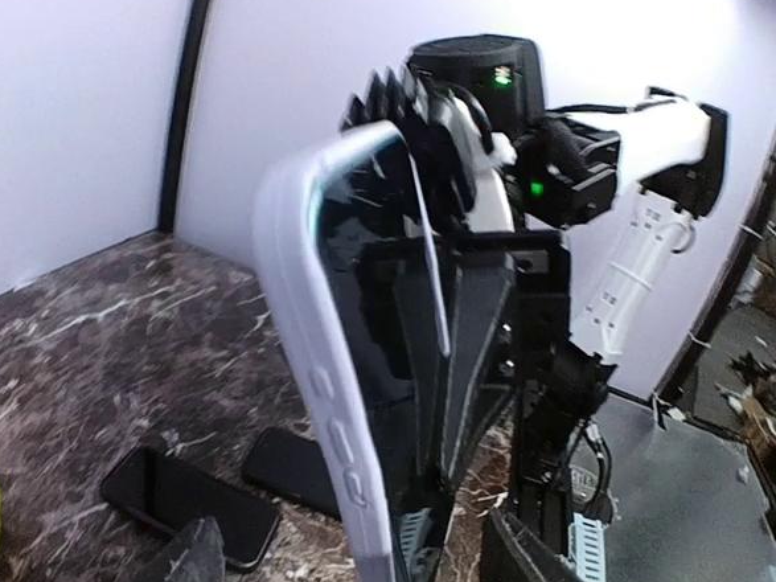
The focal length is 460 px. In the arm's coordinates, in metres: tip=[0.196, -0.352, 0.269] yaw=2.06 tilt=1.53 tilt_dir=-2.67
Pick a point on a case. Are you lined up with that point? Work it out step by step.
Case: pixel (325, 378)
Going straight down, the gripper lands at: (352, 541)
Error right in the image ≈ -0.016 m
Error up in the image ≈ 0.005 m
Image right, in the arm's axes = (cos(yaw), sin(yaw)) = (cos(2.06), sin(2.06)) = (-0.470, 0.883)
Image up, in the arm's axes = (-sin(yaw), cos(yaw)) = (-0.883, -0.470)
Move = error right × image right + error up × image up = -0.016 × (-0.470, 0.883) + 0.005 × (-0.883, -0.470) = (0.003, -0.016) m
Target = tip + move = (0.196, -0.352) + (0.003, -0.016) = (0.199, -0.368) m
Distance to move = √(0.003² + (-0.016)²) = 0.016 m
Lined up (within 0.02 m)? 0.016 < 0.02, so yes
